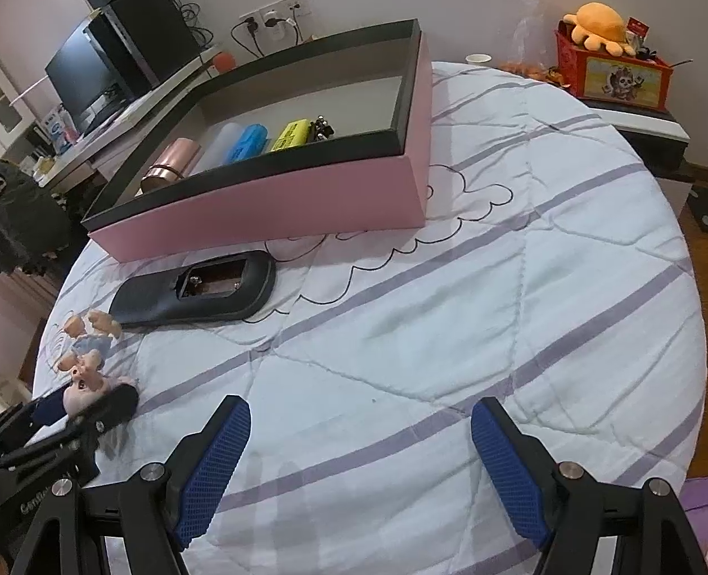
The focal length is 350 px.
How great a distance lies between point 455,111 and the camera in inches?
9.27

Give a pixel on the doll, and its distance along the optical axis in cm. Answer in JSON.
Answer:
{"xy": [83, 371], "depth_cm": 15.4}

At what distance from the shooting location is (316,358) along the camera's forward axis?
15.2cm

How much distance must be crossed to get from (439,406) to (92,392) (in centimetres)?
18.8

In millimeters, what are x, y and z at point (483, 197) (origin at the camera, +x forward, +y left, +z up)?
(177, -70, 50)

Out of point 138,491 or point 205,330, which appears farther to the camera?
point 205,330

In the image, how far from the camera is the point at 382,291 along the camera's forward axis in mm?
162

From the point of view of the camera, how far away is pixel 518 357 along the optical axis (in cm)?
12.3

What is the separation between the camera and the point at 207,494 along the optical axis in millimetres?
73

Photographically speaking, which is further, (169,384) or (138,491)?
(169,384)

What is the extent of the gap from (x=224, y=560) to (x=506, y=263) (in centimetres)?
18.4

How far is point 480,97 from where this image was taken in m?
0.24

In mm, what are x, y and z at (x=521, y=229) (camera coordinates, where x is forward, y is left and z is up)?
(157, -83, 30)

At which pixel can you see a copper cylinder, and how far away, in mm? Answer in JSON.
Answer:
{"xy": [167, 163], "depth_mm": 250}

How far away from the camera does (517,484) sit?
72mm

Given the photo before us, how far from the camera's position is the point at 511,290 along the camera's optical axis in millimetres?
140

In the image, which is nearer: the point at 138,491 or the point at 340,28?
the point at 138,491

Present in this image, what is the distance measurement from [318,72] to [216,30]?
1072mm

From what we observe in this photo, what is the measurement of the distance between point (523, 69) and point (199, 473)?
1.13m

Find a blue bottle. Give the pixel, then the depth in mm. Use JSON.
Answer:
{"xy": [249, 140], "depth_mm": 268}
